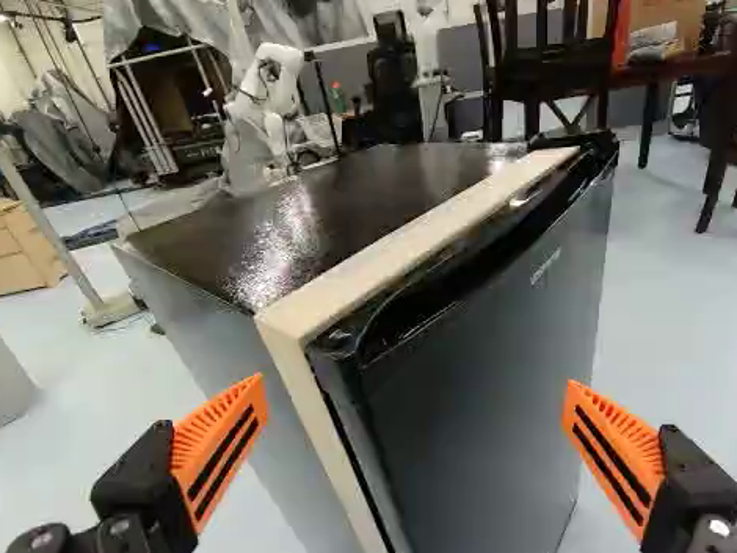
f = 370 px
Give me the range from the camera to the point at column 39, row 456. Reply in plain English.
Somewhere near 1.37 metres.
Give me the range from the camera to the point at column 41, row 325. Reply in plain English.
Somewhere near 2.39 metres.
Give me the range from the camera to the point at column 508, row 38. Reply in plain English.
Somewhere near 2.07 metres.
